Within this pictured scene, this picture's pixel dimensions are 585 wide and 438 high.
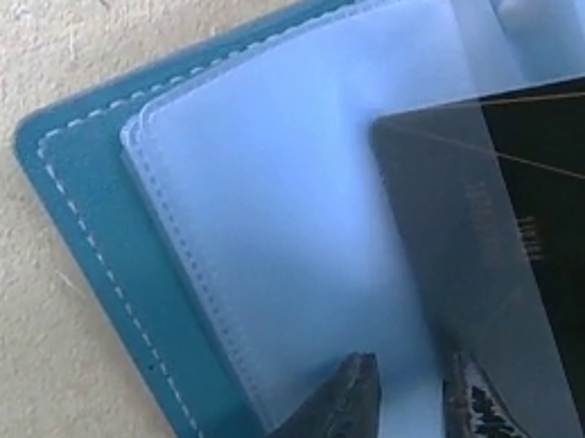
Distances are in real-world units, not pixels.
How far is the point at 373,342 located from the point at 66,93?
6.1 cm

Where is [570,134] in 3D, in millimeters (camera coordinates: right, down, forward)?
(42, -13, 128)

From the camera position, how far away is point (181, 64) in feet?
0.44

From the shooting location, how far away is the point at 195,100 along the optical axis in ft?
0.42

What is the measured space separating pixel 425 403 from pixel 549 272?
3.4 centimetres

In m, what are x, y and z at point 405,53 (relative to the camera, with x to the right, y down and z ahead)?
(0.017, -0.025, 0.134)

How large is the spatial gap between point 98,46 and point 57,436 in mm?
62

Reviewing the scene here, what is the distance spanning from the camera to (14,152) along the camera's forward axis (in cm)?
13.3

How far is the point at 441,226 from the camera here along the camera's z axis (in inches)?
5.55

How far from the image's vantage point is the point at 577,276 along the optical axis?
136 millimetres

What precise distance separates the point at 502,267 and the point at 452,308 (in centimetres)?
1.1

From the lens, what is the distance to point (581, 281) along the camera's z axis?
0.447 ft

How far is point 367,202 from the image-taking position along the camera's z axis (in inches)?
5.52

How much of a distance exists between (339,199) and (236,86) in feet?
0.08

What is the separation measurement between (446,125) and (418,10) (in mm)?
18

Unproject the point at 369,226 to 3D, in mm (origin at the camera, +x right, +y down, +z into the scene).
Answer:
(13, 1, 141)

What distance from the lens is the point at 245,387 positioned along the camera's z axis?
0.14 meters

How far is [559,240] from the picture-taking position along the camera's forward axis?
13.5 cm
